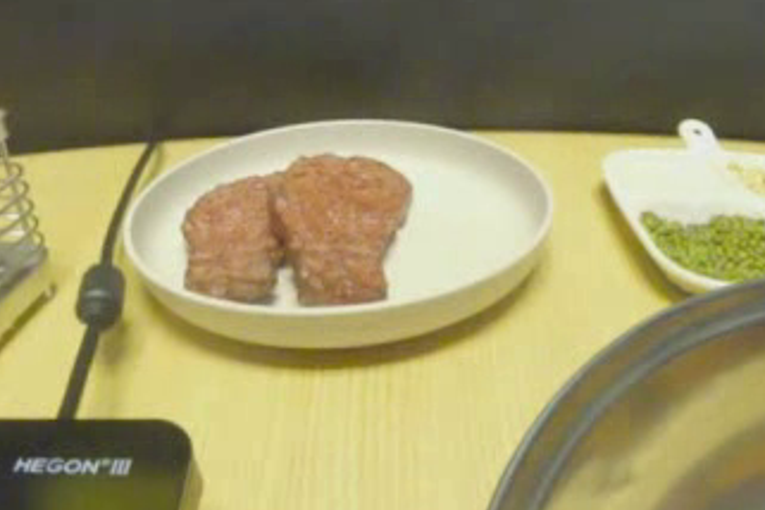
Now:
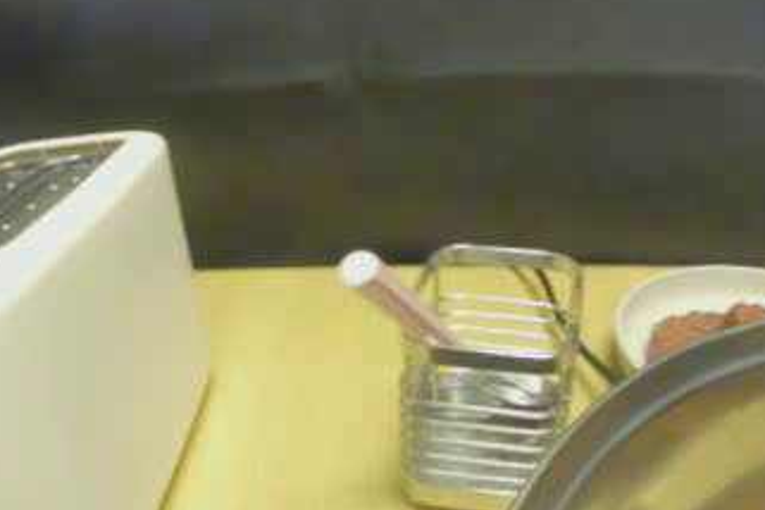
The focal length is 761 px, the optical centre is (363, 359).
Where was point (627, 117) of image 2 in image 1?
out of view
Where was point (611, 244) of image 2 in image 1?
[238, 110]
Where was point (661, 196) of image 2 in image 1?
[294, 58]
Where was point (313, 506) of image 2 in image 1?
out of view
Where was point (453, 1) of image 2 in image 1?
out of view
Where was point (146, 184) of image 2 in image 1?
out of view
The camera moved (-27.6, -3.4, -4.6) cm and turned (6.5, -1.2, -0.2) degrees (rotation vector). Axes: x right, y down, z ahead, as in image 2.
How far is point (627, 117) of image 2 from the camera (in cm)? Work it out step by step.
Same point in image 1: out of view, so can't triangulate
Depth by eye: about 53.0 cm
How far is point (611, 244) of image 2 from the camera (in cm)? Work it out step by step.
Same point in image 1: (238, 110)
Lens distortion: too large to triangulate
Depth by eye: about 59.4 cm
